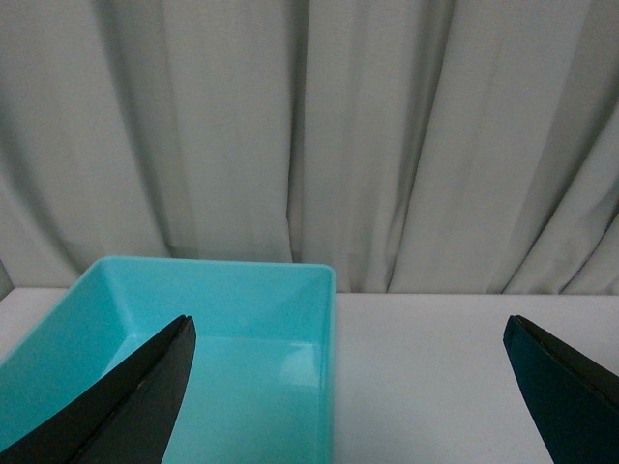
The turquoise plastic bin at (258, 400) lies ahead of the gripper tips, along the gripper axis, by 0.166m.
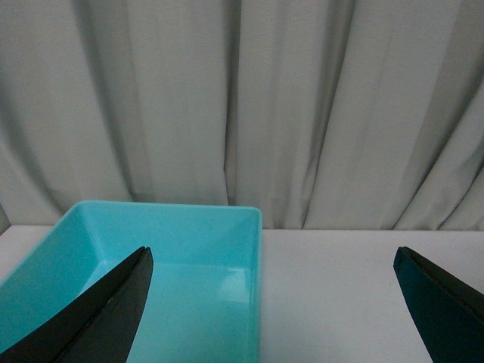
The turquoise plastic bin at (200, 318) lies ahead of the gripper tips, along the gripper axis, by 0.159m.
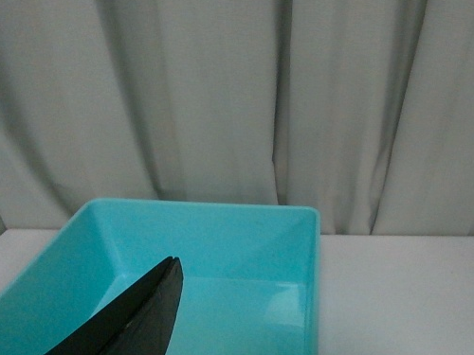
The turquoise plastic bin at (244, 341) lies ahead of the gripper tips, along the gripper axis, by 0.165m.
